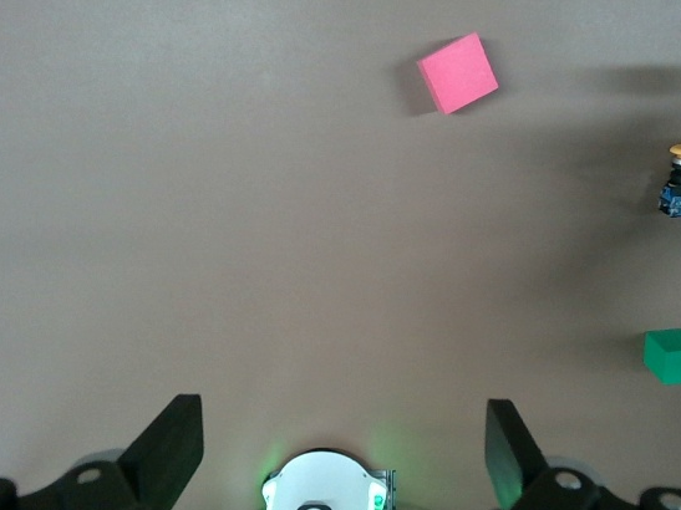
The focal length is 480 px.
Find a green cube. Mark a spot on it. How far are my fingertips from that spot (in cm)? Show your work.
Where the fingertips would meet: pixel (344, 426), depth ≈ 16.4 cm
Green cube: pixel (674, 353), depth ≈ 60.0 cm
Forward = object depth - fingertip depth = 60.0 - 16.4 = 43.6 cm
Right of the fingertips ≈ 38.6 cm
Down from the fingertips ≈ 7.5 cm
Distance = √(forward² + right² + down²) = √(43.6² + 38.6² + 7.5²) = 58.7 cm
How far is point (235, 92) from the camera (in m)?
0.546
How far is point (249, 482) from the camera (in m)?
0.740
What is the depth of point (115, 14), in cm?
51.9
